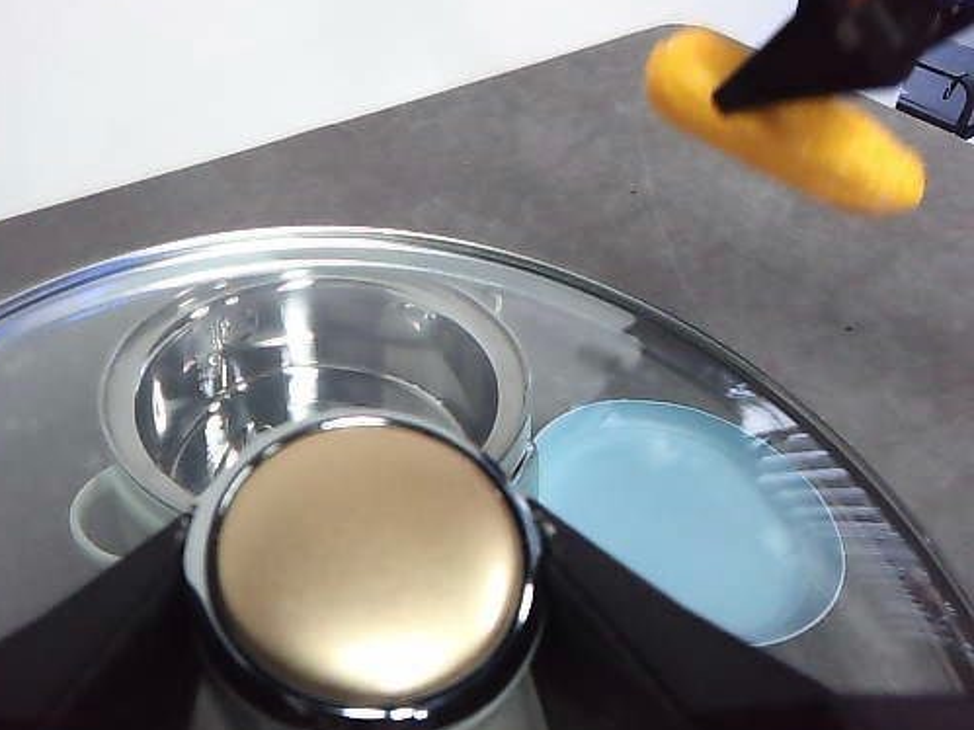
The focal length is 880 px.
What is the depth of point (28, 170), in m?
0.845
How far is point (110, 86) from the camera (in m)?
0.838
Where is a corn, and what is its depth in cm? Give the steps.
Pixel: (820, 145)
Edges: (650, 54), (920, 198)
Apparent size = √((920 − 650)² + (198 − 54)²) = 306 px
Real size ≈ 12.2 cm
Distance = focal length × real size / apparent size = 880 × 12.2 / 306 = 35.1 cm
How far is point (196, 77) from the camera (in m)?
0.877
